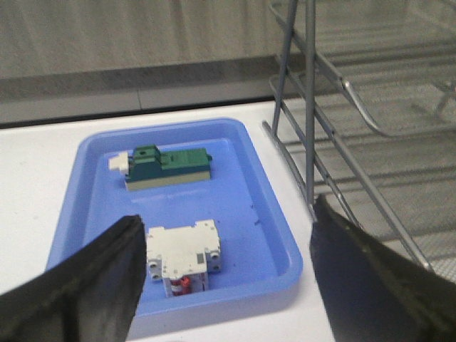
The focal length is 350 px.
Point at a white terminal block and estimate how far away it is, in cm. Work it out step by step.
Position in the image: (182, 252)
Edge pixels: (180, 227), (189, 292)
Apparent size = √((189 - 180)² + (292 - 227)²) = 66 px
True size ≈ 6.9 cm
Distance = focal length · true size / apparent size = 350 · 6.9 / 66 = 36.6 cm
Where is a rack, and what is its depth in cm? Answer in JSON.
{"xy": [387, 63], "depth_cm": 44.6}
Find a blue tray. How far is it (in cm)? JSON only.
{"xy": [261, 261], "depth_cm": 39.1}
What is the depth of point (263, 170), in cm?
47.9
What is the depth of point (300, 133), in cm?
46.2
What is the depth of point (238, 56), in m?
0.64
